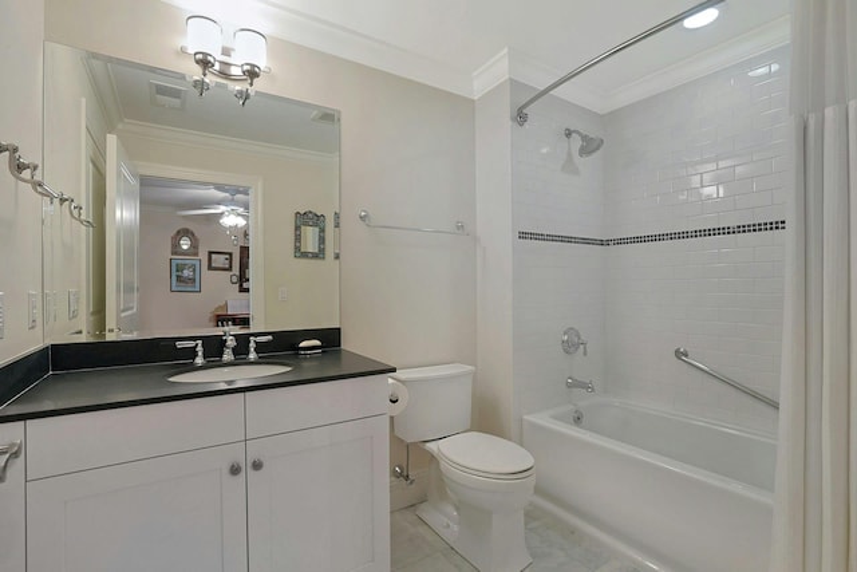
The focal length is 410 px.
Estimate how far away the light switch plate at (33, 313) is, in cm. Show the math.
Opposite edges: (33, 291), (33, 329)
Physical size ≈ 12.1 cm
Apparent size = 329 - 291 = 38 px
Distance from the camera = focal length * physical size / apparent size = 410 * 12.1 / 38 = 130.6 cm
